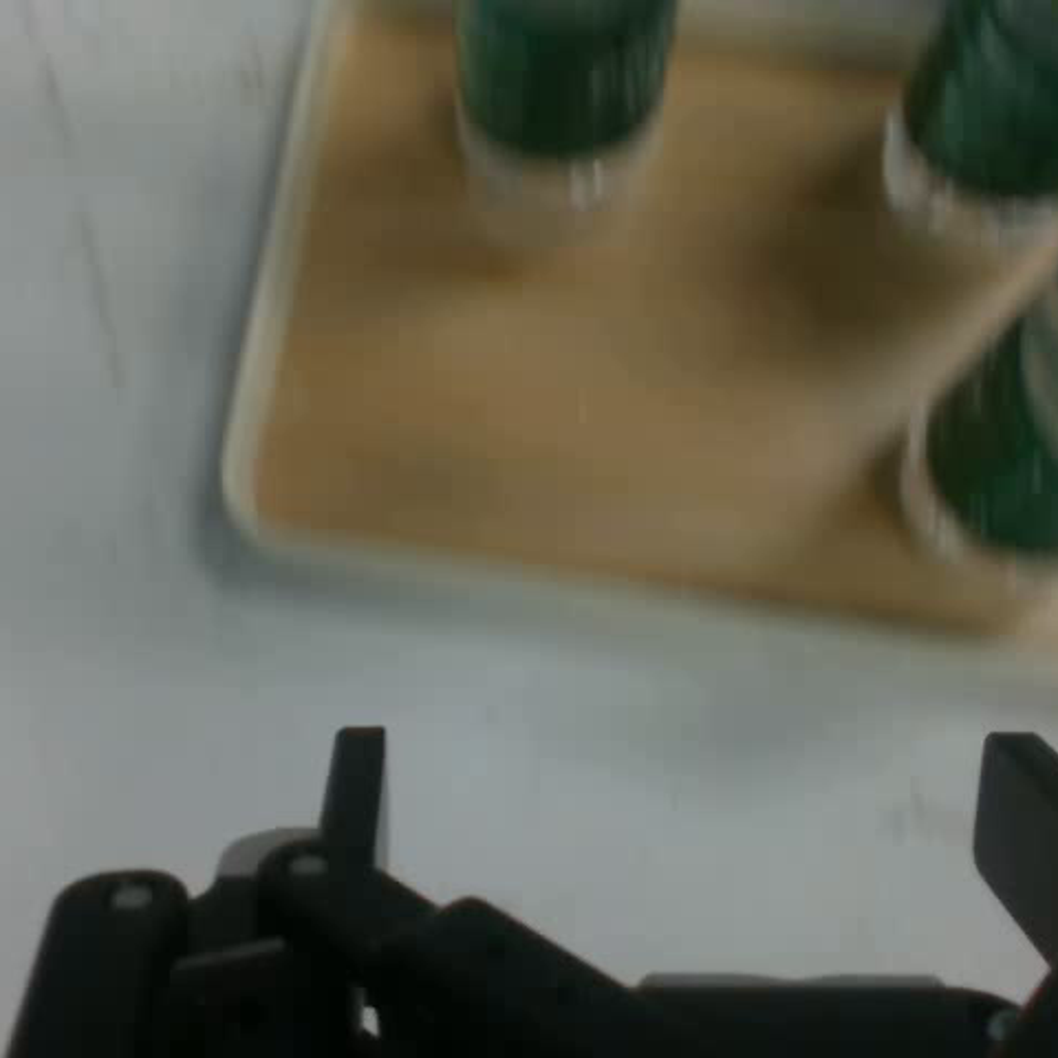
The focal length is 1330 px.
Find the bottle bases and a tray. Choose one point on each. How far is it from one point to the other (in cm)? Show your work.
Bottle bases: at (563, 89), depth ≈ 32.5 cm
Tray: at (631, 417), depth ≈ 38.2 cm
Gap in the image plane ≈ 7.9 cm
Depth gap = 38.2 - 32.5 = 5.7 cm
Distance = √(gap in the image plane² + depth gap²) = √(7.9² + 5.7²) = 9.7 cm
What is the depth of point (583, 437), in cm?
38.0
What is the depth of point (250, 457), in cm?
38.0
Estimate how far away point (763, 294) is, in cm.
39.2
